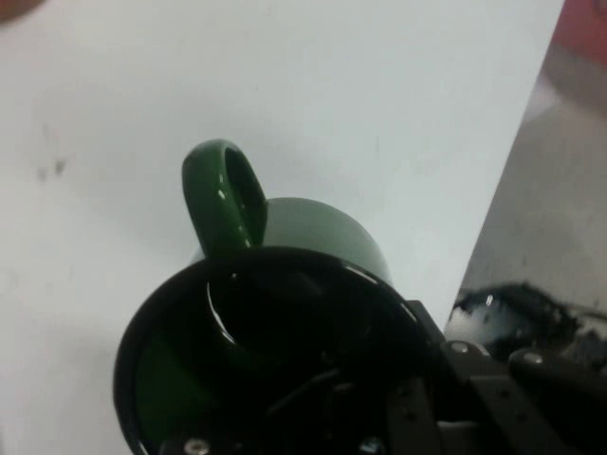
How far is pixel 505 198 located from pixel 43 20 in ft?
2.75

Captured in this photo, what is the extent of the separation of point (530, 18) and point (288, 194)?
25.8 centimetres

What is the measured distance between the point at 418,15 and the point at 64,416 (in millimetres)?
376

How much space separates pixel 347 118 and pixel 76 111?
18.4 cm

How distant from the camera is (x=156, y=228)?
1.209 ft

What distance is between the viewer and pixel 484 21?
462 millimetres

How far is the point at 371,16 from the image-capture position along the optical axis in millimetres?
444

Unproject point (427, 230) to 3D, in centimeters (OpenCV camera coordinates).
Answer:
(8.6, 0.3, 40.1)

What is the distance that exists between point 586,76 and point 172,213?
1030mm

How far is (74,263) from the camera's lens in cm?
35.4

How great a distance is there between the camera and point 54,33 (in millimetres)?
393

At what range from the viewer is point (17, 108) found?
37.4 cm

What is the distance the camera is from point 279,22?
1.403 feet

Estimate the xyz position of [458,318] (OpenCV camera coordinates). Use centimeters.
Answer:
(21.6, 12.9, 80.6)

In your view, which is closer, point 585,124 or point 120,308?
point 120,308

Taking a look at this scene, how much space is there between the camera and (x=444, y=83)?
438 mm

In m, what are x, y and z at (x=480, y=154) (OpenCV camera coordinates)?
(0.130, -0.054, 0.426)

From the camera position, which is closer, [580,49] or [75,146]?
[75,146]

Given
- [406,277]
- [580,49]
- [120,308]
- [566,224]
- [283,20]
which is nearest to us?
[120,308]

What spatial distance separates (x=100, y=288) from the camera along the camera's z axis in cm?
35.2

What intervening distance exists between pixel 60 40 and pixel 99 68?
0.108 feet

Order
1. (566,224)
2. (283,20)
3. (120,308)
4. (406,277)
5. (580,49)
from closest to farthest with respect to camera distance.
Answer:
(120,308) < (406,277) < (283,20) < (566,224) < (580,49)

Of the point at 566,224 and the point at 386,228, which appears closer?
the point at 386,228
